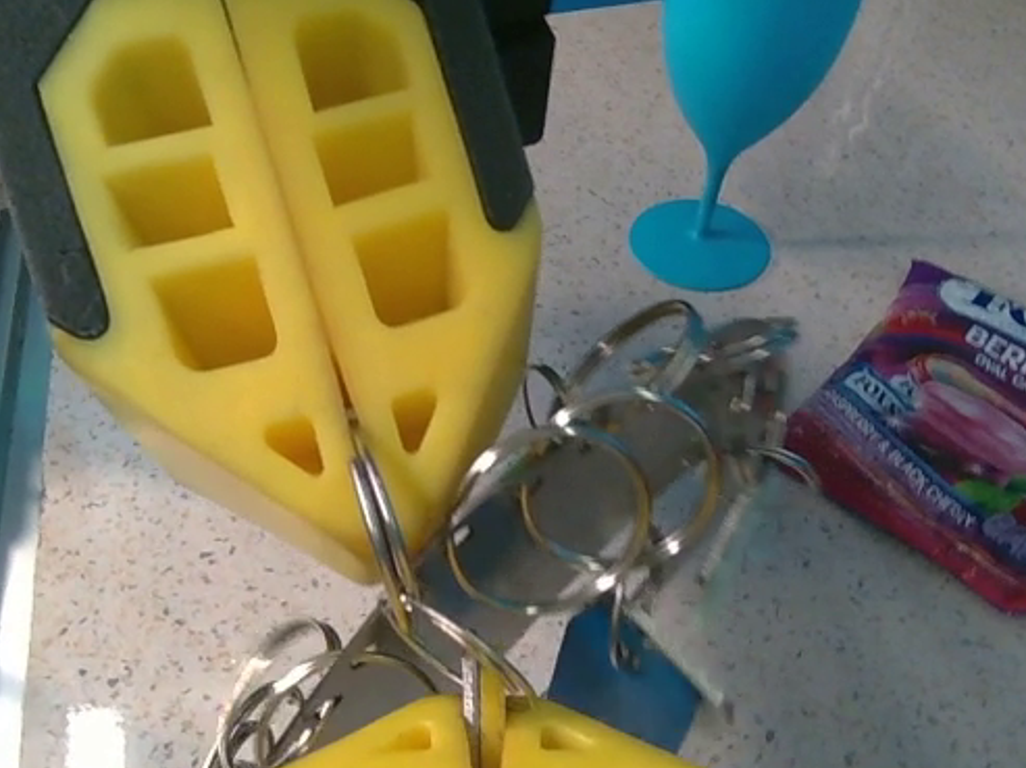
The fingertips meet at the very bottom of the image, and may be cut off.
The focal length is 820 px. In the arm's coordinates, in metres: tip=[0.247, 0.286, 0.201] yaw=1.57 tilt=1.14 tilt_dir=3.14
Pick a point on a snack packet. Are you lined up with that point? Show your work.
Snack packet: at (977, 431)
Where the gripper would land if it went straight down: (489, 743)
Error right in the image: about 0.198 m
Error up in the image: about 0.174 m
Image right, in the arm's axes = (cos(yaw), sin(yaw)) = (cos(1.57), sin(1.57)) = (0.001, 1.000)
Image up, in the arm's axes = (-sin(yaw), cos(yaw)) = (-1.000, 0.001)
Move = error right * image right + error up * image up = 0.198 * (0.001, 1.000) + 0.174 * (-1.000, 0.001) = (-0.174, 0.198) m
Target = tip + move = (0.247, 0.286) + (-0.174, 0.198) = (0.073, 0.484) m
Length of the move = sqrt((-0.174)^2 + 0.198^2) = 0.264 m
Lined up (within 0.02 m)? 0.264 >= 0.02, so no
